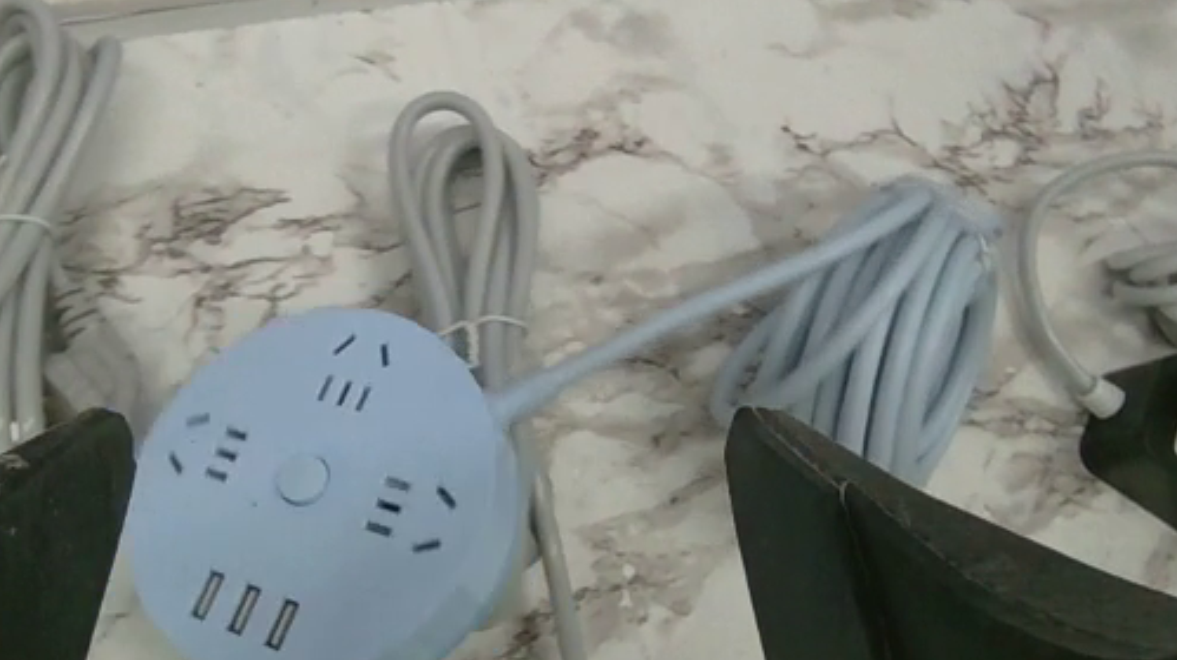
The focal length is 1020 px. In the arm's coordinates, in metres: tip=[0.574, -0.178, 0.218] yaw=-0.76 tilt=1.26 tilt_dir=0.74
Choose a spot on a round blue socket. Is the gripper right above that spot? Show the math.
Round blue socket: at (312, 505)
Going straight down, the gripper lands at: (356, 542)
Offset right in the picture ≈ -0.011 m
Offset up in the picture ≈ 0.009 m
Picture right, in the arm's axes = (cos(yaw), sin(yaw)) = (cos(-0.76), sin(-0.76)) = (0.725, -0.689)
Picture up, in the arm's axes = (-sin(yaw), cos(yaw)) = (0.689, 0.725)
Move = offset right · picture right + offset up · picture up = -0.011 · (0.725, -0.689) + 0.009 · (0.689, 0.725) = (-0.002, 0.014) m
Target = tip + move = (0.574, -0.178) + (-0.002, 0.014) = (0.572, -0.164) m
Length of the move = √((-0.002)² + 0.014²) = 0.014 m
Lined up (within 0.02 m)? 0.014 < 0.02, so yes
